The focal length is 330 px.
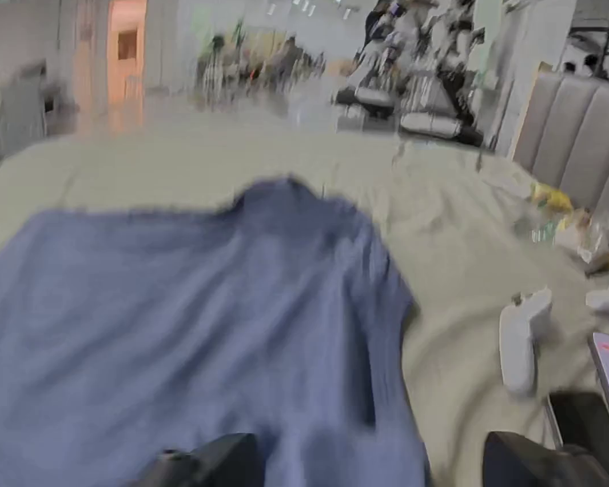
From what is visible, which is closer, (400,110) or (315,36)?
(400,110)

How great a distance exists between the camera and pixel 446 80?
2.266 meters

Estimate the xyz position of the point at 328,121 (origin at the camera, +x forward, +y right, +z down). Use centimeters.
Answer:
(377.4, 23.9, -147.2)

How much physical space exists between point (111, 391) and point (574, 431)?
0.420m

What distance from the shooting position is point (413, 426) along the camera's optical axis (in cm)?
21.7

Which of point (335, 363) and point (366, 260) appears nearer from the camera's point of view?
point (335, 363)

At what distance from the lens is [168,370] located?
0.267 m

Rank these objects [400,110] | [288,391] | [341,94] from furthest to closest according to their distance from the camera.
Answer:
[400,110]
[341,94]
[288,391]

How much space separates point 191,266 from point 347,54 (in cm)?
691.1

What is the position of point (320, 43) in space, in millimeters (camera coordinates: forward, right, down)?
(5946, 126, -4109)

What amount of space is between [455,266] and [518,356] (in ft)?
0.561

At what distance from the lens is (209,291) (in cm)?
35.8

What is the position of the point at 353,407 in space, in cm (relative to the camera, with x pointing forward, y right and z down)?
(23.4, 3.6, 13.0)

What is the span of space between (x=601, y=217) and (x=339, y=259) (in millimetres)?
549

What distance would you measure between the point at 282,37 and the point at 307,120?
3.495 meters

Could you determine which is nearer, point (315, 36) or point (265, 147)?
point (265, 147)

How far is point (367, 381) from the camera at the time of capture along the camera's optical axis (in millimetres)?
256

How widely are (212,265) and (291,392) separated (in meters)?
0.203

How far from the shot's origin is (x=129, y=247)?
0.431m

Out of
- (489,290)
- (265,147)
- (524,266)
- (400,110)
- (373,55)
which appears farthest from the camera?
(400,110)

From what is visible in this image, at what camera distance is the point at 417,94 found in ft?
13.129

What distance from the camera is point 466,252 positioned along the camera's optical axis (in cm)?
43.0

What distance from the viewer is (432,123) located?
2.363 m
